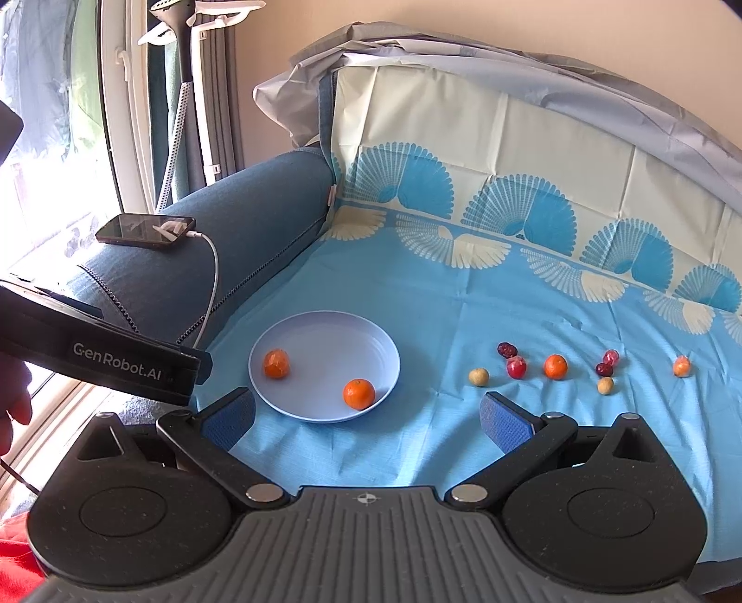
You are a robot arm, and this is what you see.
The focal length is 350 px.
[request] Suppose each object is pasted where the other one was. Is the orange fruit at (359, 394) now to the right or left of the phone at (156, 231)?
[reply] left
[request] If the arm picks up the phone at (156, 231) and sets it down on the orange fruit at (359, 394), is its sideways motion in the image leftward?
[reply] no
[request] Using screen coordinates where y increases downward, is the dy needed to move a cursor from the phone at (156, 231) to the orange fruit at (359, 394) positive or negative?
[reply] positive
